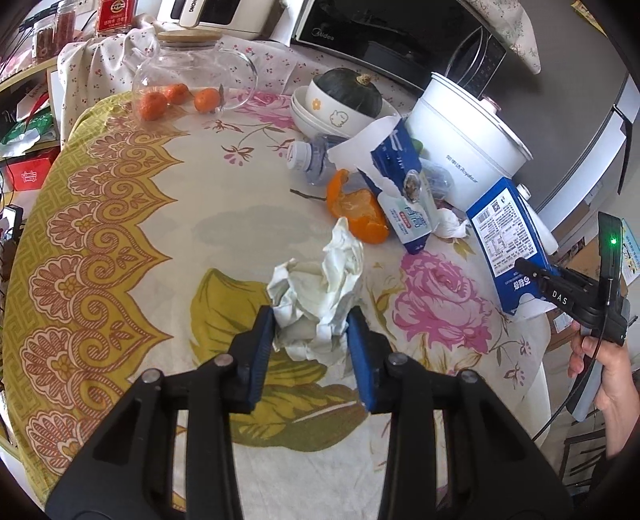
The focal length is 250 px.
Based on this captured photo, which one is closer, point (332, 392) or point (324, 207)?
point (332, 392)

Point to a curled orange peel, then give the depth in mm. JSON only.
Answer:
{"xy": [355, 210], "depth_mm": 234}

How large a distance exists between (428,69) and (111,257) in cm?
60.1

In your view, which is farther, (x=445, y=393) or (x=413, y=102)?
(x=413, y=102)

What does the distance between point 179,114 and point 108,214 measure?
0.196 meters

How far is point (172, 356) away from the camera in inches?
4.93

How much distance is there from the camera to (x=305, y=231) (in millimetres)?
223

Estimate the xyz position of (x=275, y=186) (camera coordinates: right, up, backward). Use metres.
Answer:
(-0.034, 0.068, -0.246)

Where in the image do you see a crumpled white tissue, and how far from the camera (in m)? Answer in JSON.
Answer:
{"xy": [320, 292], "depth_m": 0.111}

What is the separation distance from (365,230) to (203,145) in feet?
0.671

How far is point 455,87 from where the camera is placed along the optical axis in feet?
0.806

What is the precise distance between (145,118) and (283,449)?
381mm

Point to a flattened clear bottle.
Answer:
[308,157]

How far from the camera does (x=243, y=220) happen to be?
20.6 cm

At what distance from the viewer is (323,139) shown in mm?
230

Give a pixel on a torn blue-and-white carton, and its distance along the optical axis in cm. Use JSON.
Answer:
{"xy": [404, 188], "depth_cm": 19.8}

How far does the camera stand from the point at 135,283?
140 mm

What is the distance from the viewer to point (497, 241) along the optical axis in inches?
10.12

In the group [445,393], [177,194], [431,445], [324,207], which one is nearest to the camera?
[431,445]

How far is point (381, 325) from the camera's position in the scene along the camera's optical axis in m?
0.193

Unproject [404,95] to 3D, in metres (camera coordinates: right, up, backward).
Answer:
(0.215, 0.352, -0.443)
